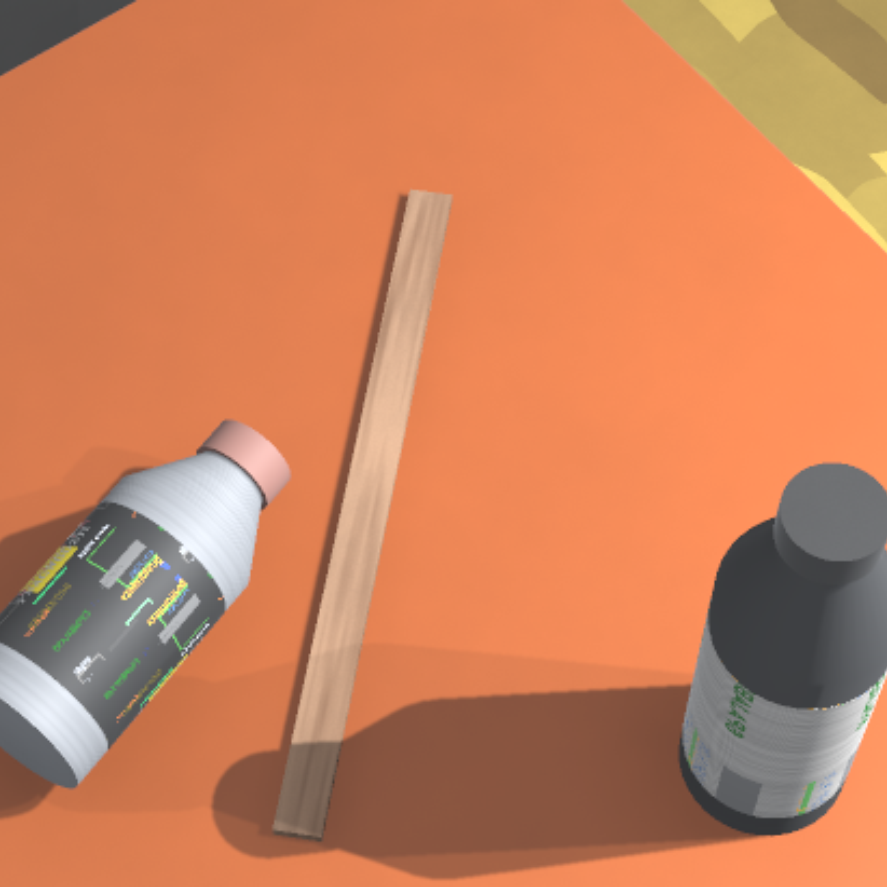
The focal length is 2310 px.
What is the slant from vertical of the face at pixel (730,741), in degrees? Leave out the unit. 0
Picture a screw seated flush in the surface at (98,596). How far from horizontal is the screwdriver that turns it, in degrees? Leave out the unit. 82
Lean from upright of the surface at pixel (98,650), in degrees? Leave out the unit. 59
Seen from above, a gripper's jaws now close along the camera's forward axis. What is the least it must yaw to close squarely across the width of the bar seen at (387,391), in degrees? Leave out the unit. 81
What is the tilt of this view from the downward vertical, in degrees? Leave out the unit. 31
